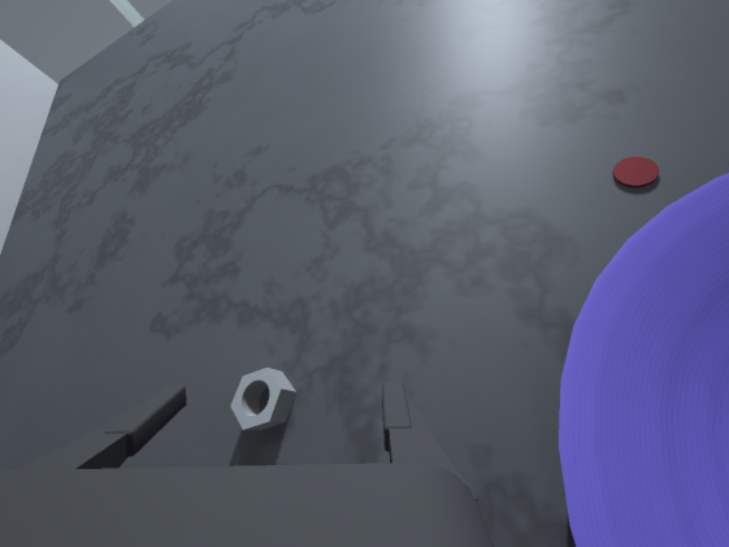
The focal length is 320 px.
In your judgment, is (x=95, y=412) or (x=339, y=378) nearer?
(x=339, y=378)

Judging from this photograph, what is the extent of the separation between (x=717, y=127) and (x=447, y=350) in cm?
16.7

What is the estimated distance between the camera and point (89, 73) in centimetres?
58.2

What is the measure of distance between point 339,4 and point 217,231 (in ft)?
0.947

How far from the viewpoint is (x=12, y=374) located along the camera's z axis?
0.894 feet

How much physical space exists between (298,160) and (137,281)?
0.160 metres

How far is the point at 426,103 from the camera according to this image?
0.226 meters

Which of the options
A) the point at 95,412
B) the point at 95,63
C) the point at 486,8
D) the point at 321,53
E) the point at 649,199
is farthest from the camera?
the point at 95,63

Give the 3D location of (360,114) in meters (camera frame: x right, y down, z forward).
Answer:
(-0.002, -0.124, 0.249)

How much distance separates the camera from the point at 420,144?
0.694 feet

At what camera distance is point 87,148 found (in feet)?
1.401

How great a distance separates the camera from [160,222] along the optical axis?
288 millimetres

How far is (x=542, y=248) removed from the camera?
0.500 ft

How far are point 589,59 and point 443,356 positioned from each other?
0.203m

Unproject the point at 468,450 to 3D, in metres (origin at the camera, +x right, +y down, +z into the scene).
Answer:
(0.043, 0.072, 0.130)

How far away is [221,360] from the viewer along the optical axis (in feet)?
0.650

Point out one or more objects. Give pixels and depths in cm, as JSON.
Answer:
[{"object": "nut", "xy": [252, 395], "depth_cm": 17.3}, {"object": "coin", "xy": [636, 172], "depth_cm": 14.8}]

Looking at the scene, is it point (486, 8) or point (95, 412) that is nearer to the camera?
point (95, 412)
